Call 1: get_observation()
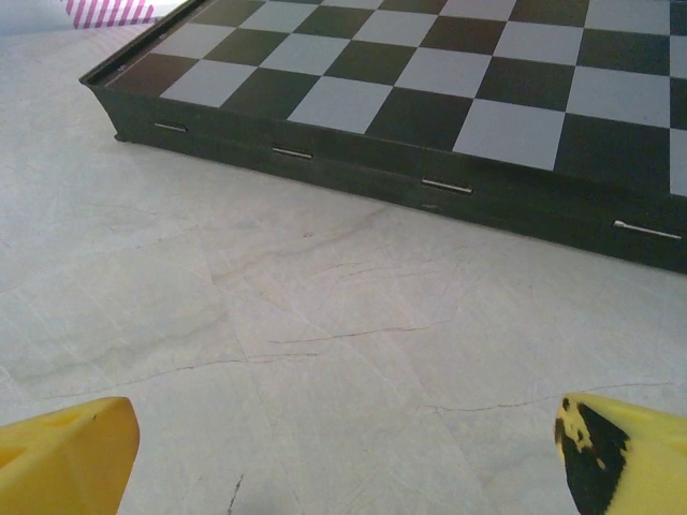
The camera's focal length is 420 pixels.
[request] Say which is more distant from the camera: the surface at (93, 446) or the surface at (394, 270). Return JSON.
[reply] {"answer": "surface at (394, 270)"}
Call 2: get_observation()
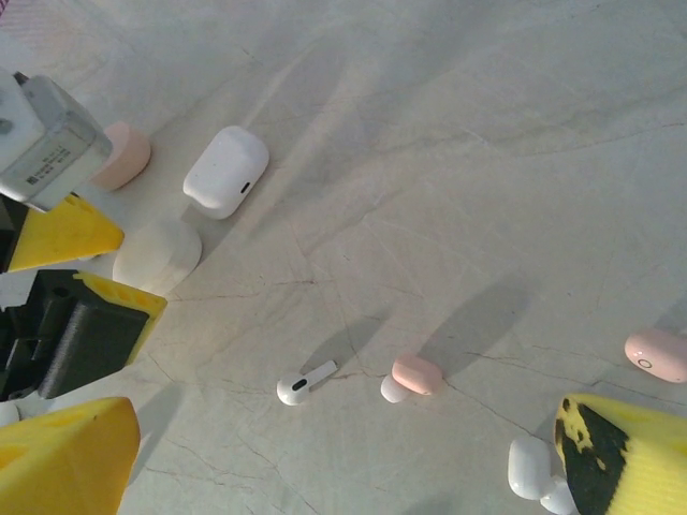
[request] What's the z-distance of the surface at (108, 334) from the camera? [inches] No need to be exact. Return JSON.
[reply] {"answer_in": 8}
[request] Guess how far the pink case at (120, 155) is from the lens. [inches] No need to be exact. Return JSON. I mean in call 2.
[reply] {"answer_in": 12}
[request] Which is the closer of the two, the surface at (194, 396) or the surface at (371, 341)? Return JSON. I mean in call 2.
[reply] {"answer": "surface at (371, 341)"}
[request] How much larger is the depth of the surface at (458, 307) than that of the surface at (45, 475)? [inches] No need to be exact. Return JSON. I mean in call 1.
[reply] {"answer_in": 4}
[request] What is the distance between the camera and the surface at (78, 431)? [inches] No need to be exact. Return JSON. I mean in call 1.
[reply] {"answer_in": 3}
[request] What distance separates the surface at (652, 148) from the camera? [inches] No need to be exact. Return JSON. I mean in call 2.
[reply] {"answer_in": 7}
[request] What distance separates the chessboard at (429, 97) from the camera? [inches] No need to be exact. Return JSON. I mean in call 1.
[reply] {"answer_in": 8}
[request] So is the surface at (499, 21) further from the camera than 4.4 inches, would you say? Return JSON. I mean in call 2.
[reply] {"answer": true}
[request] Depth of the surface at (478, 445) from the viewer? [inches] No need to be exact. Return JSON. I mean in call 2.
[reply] {"answer_in": 7}
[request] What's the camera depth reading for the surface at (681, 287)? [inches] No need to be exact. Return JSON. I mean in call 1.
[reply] {"answer_in": 7}
